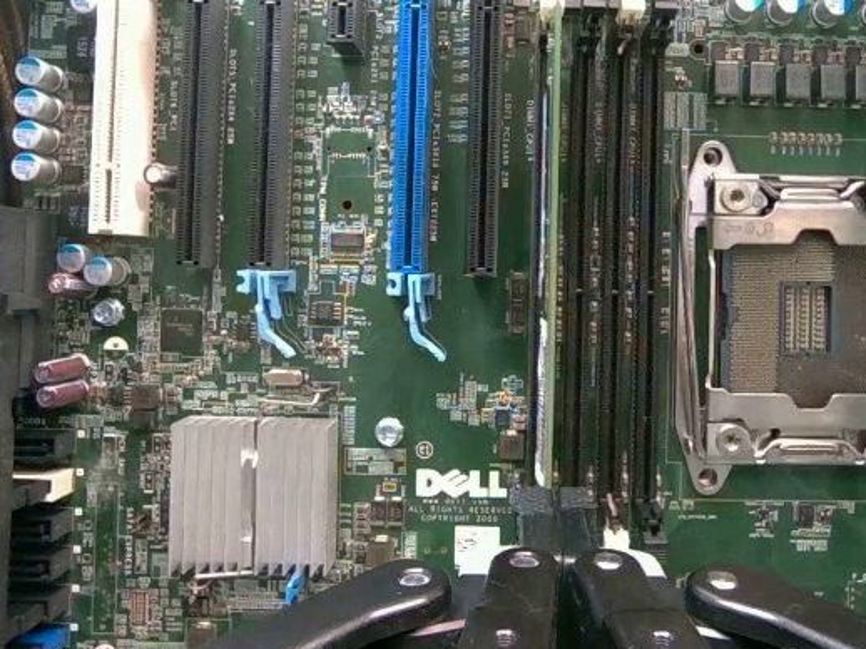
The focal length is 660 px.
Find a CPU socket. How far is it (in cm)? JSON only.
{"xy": [801, 320], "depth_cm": 19.3}
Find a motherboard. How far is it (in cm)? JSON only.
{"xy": [478, 203], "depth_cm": 19.0}
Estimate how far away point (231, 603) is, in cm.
19.0
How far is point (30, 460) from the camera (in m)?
0.18
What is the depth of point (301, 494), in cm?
18.4
